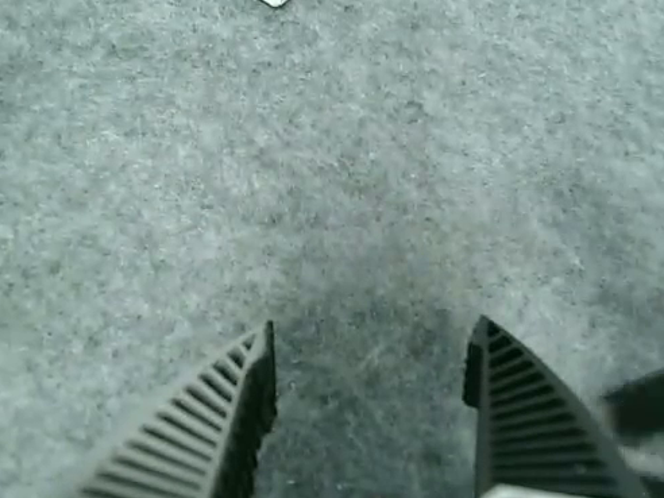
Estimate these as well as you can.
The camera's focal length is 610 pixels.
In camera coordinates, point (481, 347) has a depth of 4.4 in.
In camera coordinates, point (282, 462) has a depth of 6.3 in.
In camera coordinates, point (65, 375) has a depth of 5.9 in.
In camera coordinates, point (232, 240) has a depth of 6.6 in.
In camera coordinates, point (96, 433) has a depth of 5.8 in.
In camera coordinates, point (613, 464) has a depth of 3.2 in.
